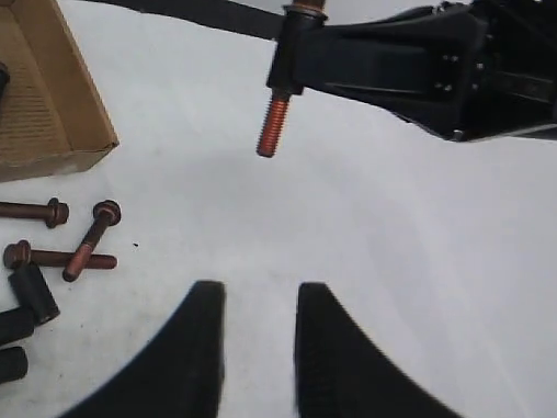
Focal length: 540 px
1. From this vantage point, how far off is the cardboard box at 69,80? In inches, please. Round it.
Maybe 15in.
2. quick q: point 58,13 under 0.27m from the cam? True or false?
false
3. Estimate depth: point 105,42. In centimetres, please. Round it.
Somewhere near 47cm.
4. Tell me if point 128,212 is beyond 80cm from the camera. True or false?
false
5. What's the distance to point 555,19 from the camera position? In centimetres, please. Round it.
Depth: 23cm.
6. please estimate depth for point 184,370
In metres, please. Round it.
Looks like 0.08m.
